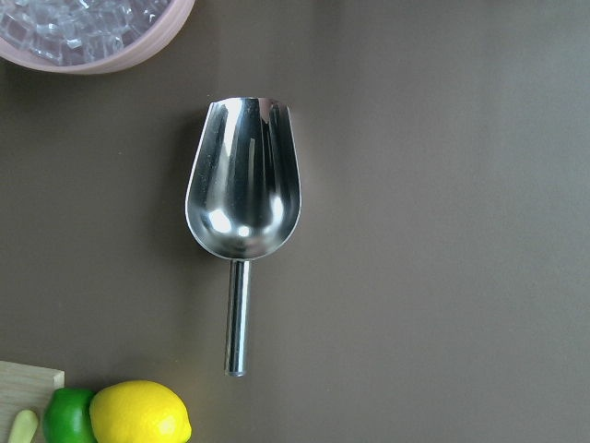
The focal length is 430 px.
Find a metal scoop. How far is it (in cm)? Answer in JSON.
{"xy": [242, 207], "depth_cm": 37.9}
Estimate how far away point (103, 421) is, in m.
0.363
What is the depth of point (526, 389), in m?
0.392
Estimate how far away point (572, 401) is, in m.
0.391
